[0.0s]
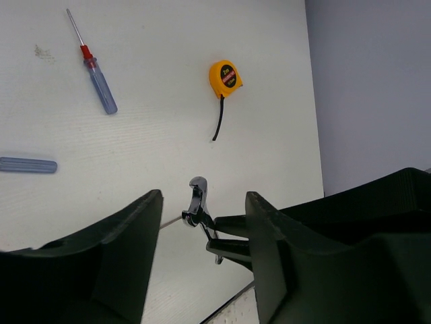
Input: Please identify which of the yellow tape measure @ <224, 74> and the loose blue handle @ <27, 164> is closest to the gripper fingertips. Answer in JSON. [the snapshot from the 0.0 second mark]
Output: {"result": "loose blue handle"}
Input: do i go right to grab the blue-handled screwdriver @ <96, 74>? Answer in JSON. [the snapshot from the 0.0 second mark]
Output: {"result": false}
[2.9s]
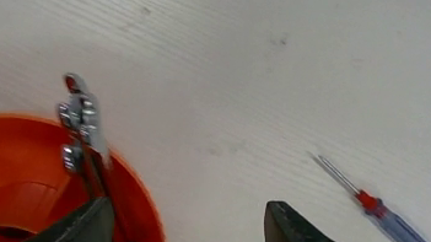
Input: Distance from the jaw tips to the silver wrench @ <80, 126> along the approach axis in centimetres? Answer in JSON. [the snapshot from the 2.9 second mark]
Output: {"result_cm": 4.8}
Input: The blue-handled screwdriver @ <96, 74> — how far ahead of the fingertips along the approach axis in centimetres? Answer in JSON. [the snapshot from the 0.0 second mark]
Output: {"result_cm": 20.5}
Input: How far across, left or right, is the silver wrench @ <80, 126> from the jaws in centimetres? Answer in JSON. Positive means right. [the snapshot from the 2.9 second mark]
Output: {"right_cm": -4.4}
